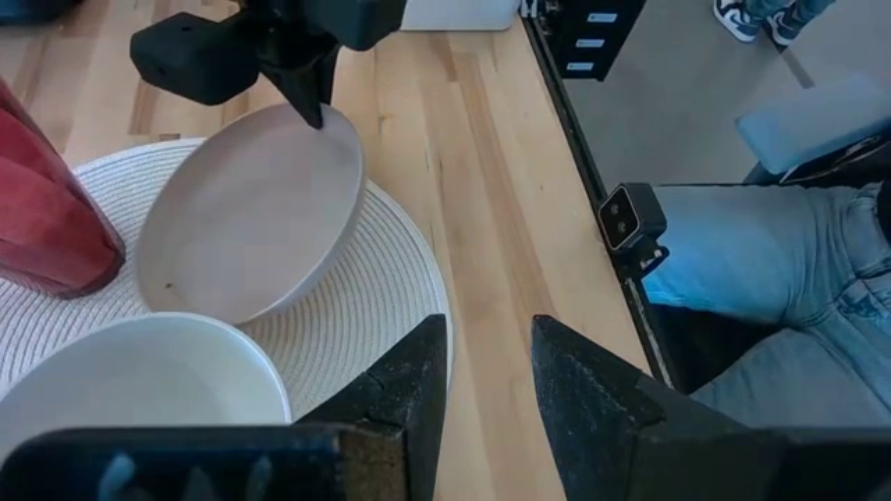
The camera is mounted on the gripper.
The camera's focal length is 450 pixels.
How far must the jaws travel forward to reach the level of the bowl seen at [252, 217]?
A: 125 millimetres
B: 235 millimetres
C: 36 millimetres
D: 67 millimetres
B
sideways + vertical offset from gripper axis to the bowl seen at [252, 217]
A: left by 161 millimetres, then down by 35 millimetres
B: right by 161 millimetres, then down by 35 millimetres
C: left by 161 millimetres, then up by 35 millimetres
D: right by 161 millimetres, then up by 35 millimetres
A
